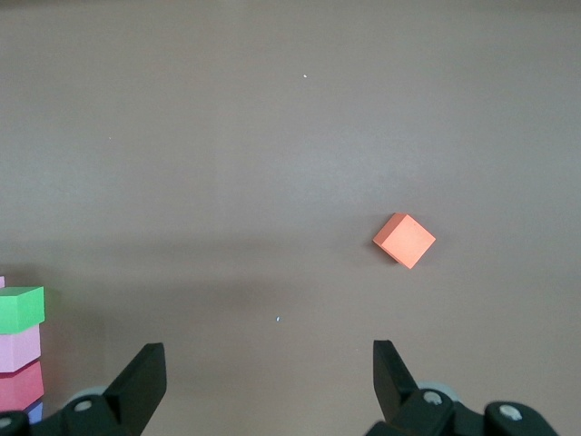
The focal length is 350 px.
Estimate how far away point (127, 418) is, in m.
0.12
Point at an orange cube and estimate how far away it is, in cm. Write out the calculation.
Pixel: (404, 240)
Edge pixels: (385, 223), (422, 255)
Size in the image = sqrt((422 - 385)^2 + (255 - 223)^2) = 49 px
True size: about 7.7 cm
Distance = focal length * true size / size in the image = 350 * 7.7 / 49 = 55.0 cm
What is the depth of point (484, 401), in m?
0.61
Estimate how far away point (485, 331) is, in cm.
59.9
